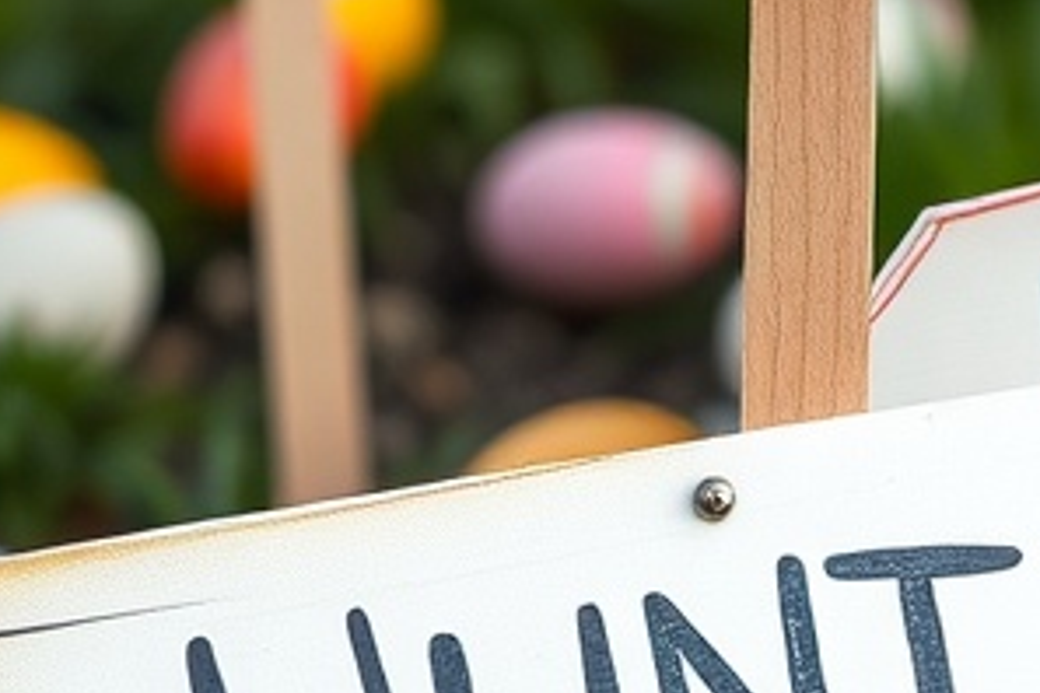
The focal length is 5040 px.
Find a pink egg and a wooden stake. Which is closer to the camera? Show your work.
Pink egg: pixel (607, 208), depth ~ 101.4 cm
Wooden stake: pixel (807, 376), depth ~ 72.5 cm
Depths: 72.5 < 101.4
Answer: wooden stake
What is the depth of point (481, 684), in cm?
71.2
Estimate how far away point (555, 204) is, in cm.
102.0
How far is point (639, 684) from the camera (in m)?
0.713
